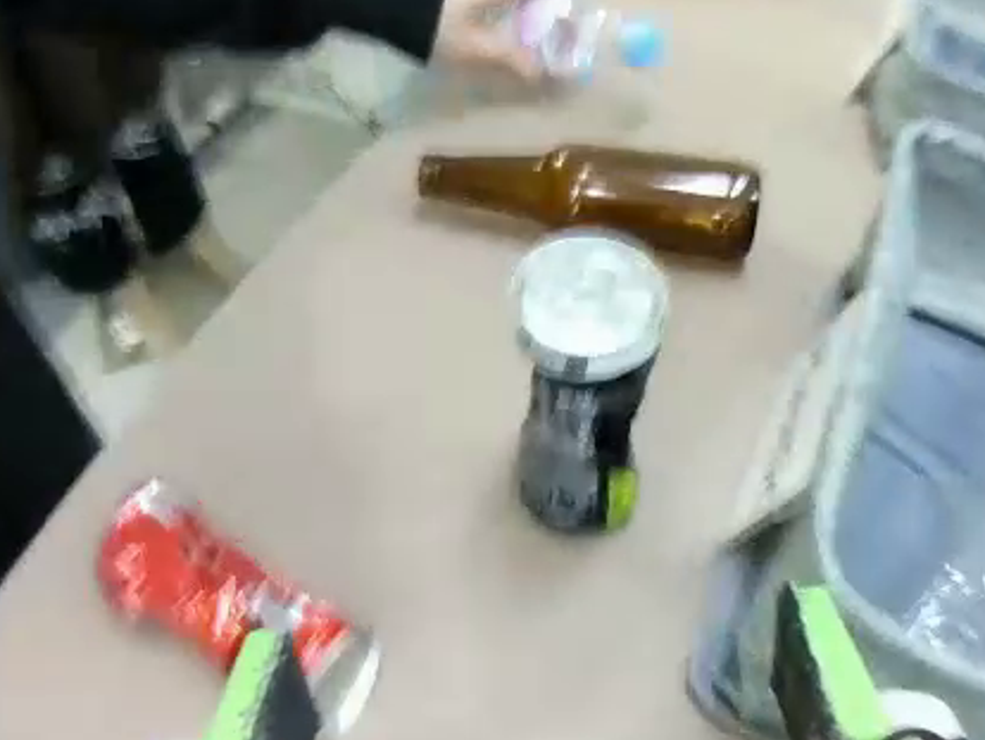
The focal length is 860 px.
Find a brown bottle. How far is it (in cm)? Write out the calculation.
Location: (688, 205)
Edge pixels: (421, 159), (754, 215)
Span in the image = sqrt((754 - 421)^2 + (215 - 159)^2) = 338 px
Physical span ≈ 18.9 cm
Depth = focal length * physical span / span in the image = 860 * 18.9 / 338 = 48.1 cm
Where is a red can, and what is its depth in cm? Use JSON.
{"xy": [172, 569], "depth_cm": 32.4}
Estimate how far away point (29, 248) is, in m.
1.27
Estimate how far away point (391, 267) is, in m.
0.48
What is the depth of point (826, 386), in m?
0.33
